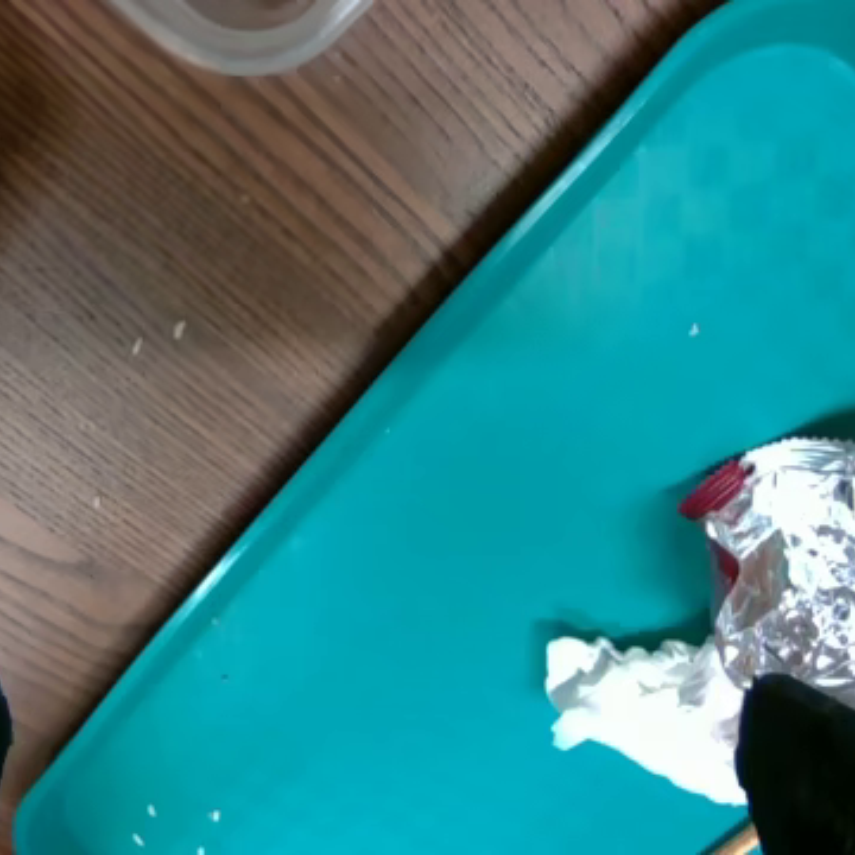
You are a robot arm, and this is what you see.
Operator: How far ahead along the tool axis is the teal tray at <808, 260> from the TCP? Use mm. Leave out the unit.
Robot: 156
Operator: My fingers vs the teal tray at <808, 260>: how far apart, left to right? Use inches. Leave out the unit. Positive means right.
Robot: 5.1
